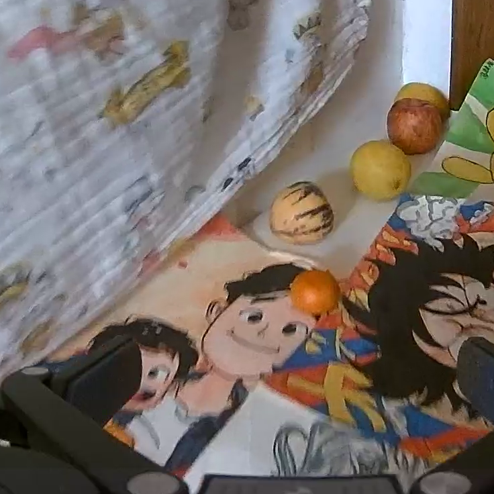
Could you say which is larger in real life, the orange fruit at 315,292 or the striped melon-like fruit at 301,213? the striped melon-like fruit
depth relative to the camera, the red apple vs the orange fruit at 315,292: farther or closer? farther
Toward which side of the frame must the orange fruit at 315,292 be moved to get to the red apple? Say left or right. right
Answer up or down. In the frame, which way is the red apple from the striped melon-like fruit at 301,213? up
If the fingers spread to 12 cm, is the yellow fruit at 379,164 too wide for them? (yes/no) no
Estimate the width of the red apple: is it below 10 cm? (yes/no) yes
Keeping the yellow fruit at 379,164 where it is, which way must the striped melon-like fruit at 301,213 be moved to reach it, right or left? right
